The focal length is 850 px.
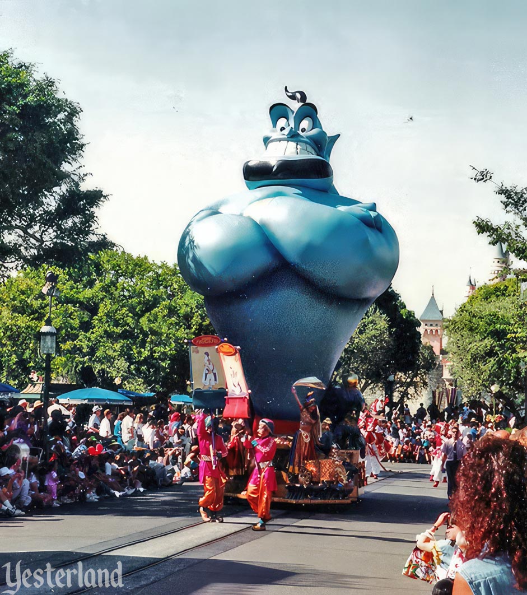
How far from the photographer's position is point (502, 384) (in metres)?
44.8

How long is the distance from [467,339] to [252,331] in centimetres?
3478

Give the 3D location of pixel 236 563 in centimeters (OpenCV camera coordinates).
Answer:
(-28, 270, 861)

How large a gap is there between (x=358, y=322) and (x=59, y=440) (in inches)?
223

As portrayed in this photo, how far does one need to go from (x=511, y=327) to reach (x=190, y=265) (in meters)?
14.8

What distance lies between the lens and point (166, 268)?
142 feet

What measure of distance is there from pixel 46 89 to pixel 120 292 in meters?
28.1

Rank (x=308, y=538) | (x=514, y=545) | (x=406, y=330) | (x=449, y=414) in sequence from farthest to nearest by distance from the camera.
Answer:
(x=406, y=330), (x=449, y=414), (x=308, y=538), (x=514, y=545)

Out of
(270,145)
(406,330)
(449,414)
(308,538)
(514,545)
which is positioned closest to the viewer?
(514,545)

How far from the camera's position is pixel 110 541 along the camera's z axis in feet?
31.5

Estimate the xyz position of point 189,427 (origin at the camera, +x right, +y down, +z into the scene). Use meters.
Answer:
(-1.94, 3.41, 22.23)

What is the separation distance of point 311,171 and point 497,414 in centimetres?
3167

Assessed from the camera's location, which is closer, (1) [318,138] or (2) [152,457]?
(1) [318,138]

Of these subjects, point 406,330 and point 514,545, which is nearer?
point 514,545

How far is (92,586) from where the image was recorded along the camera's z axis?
286 inches

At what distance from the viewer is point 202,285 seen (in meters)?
14.2

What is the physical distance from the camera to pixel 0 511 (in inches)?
467

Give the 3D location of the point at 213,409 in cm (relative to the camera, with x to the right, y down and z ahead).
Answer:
(-82, 183, 1388)

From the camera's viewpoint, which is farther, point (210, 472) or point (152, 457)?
point (152, 457)

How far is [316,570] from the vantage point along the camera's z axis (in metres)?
8.57

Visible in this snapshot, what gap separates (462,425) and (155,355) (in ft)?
66.4

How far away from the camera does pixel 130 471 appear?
15.8 meters

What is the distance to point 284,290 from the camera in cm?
1402
